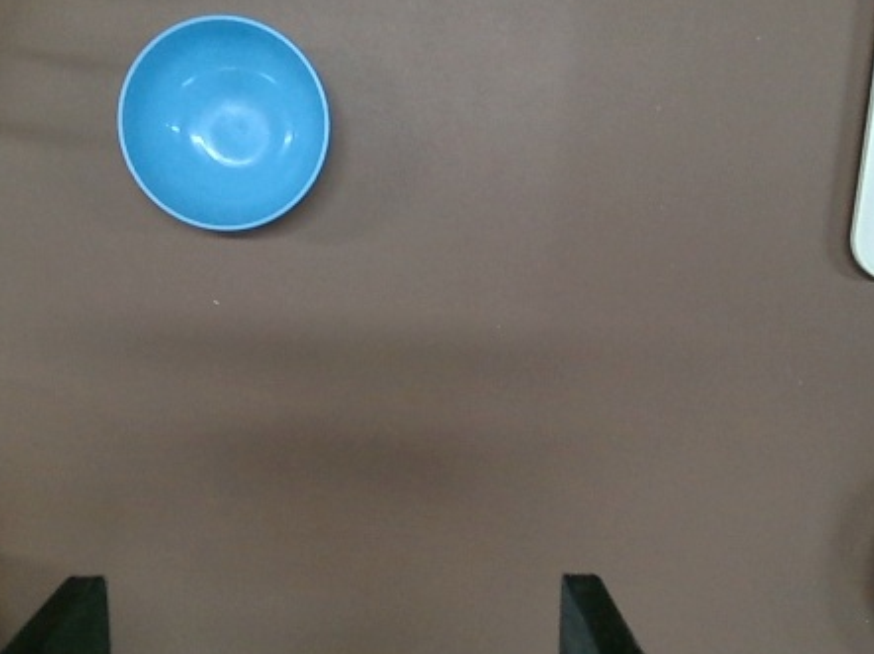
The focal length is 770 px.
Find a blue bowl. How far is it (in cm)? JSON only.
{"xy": [224, 119], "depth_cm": 52.6}
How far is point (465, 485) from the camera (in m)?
0.582
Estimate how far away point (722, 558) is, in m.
0.595
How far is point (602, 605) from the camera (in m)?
0.133
